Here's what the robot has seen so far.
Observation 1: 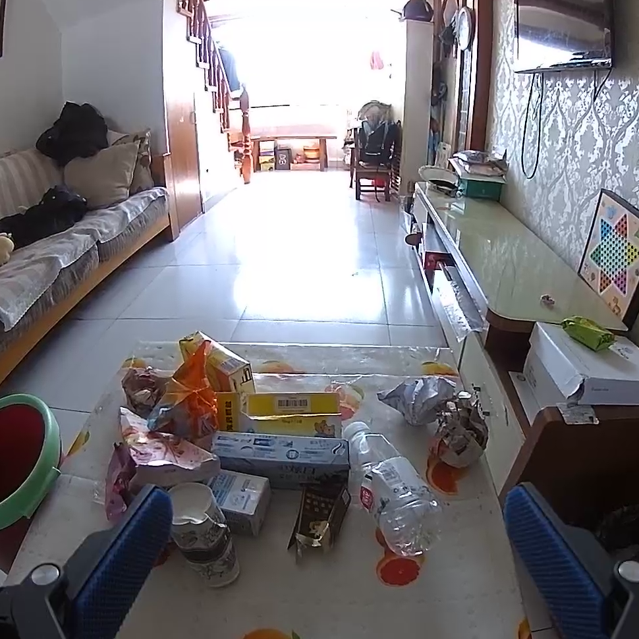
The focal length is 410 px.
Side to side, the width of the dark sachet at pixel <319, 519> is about 4.5 cm.
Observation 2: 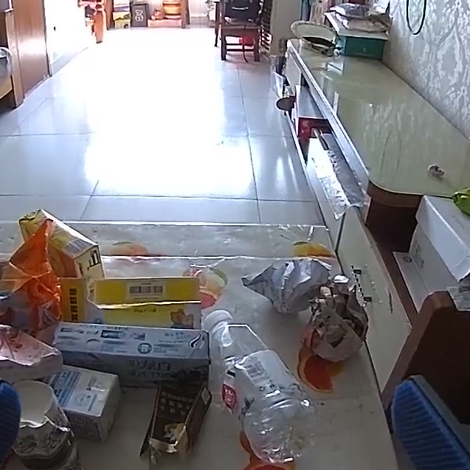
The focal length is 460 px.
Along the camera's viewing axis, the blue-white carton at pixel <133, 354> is 39.7 cm out.
